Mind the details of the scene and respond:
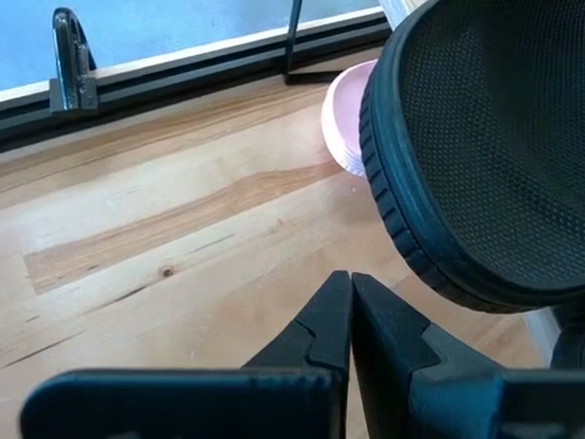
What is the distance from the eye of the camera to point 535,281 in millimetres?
86

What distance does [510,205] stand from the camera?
0.306ft

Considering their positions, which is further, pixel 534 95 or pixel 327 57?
pixel 327 57

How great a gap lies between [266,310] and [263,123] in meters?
0.14

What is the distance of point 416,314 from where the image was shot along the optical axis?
7.6cm

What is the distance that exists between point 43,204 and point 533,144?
25.6 cm

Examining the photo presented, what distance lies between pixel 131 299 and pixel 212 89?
16.2 cm

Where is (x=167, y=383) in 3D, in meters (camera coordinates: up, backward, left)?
(-0.014, -0.034, 0.011)

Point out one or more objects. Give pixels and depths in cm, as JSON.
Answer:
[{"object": "black slides", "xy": [538, 146], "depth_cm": 10.1}]

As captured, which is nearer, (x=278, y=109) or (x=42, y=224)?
(x=42, y=224)

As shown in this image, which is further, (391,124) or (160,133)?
(160,133)

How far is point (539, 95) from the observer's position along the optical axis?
105mm

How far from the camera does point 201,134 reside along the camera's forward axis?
281 mm

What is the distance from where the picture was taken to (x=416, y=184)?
0.275 ft

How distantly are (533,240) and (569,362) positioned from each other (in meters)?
0.03

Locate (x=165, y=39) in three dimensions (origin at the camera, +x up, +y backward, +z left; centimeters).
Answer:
(13.4, -30.2, 9.4)

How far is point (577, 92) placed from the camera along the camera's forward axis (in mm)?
103

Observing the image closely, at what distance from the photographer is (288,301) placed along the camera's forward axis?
0.789ft
